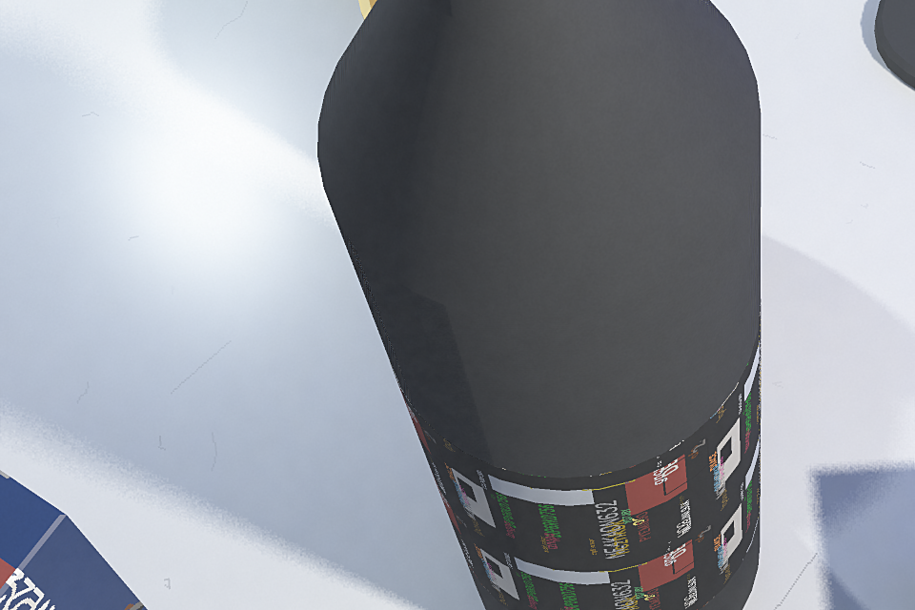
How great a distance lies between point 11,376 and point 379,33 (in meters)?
0.328

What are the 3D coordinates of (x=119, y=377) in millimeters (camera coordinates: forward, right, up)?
(630, -112, -24)

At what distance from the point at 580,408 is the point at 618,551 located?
84 mm

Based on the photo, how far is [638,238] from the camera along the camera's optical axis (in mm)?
350

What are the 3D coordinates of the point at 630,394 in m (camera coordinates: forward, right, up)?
(0.391, 0.036, -0.018)

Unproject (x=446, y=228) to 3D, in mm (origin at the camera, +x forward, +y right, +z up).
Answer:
(350, -2, 14)

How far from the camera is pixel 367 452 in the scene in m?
0.605

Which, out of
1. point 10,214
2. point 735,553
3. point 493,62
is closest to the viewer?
point 493,62

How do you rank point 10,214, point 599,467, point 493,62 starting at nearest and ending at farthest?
point 493,62 → point 599,467 → point 10,214

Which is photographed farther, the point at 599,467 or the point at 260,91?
the point at 260,91

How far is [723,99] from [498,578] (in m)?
0.192

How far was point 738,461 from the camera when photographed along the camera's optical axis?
46.5cm

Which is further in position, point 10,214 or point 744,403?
point 10,214

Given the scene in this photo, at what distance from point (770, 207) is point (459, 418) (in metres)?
0.245

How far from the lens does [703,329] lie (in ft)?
1.269

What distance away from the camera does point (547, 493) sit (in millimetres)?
433

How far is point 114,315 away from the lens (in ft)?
2.105

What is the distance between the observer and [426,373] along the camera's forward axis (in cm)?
40.0

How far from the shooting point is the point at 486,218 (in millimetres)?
345

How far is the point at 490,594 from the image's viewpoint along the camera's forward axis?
536mm

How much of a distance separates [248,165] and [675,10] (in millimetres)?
334

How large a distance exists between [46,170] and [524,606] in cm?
26.1

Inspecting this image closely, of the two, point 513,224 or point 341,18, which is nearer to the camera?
point 513,224
